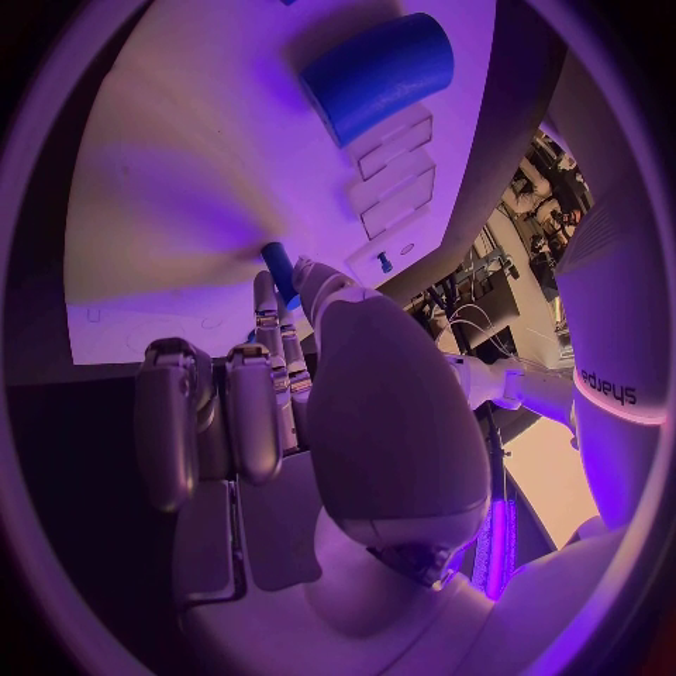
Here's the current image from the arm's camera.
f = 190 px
* **Euclidean distance the surface at [310, 220] to the surface at [293, 137]:** 6 centimetres
* **Euclidean distance the surface at [218, 211] to the surface at [464, 282]:** 171 centimetres
* **Euclidean distance the surface at [254, 182] to the surface at [364, 238]:** 13 centimetres
* **depth order the surface at [310, 220] vs the surface at [214, 244] - farther:** The surface at [310, 220]
